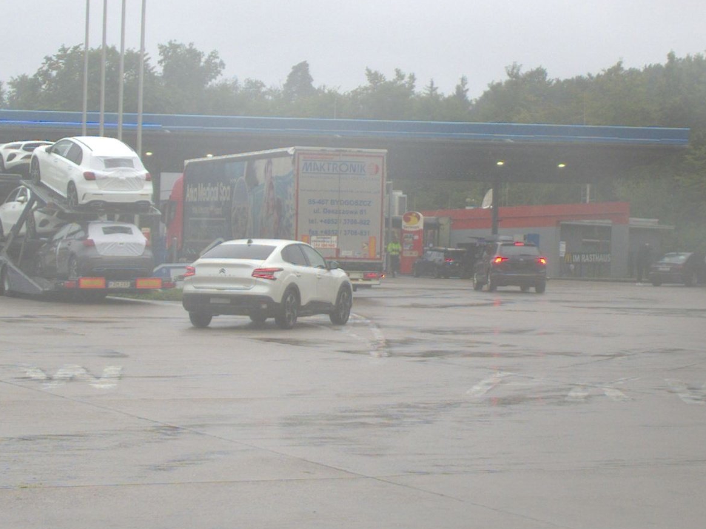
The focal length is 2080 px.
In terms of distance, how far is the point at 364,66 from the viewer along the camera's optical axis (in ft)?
180

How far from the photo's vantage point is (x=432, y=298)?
55.3 metres

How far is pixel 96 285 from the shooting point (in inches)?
1772

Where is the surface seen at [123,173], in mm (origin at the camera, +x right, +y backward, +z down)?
(-5009, -45207, -1975)

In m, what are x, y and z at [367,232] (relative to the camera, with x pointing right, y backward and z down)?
(0.39, -55.35, -0.85)

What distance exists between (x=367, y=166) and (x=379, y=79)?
2.33 meters

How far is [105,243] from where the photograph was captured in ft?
148

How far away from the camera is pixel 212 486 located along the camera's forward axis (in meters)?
12.3

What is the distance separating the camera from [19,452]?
13.7 meters

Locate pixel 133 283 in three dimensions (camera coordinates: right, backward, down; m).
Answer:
(-4.79, -45.15, 0.41)

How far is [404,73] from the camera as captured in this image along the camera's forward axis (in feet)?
181

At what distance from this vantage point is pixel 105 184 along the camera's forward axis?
45168 millimetres

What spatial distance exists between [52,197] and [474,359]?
2355 centimetres

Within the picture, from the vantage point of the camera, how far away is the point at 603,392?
21.0 metres
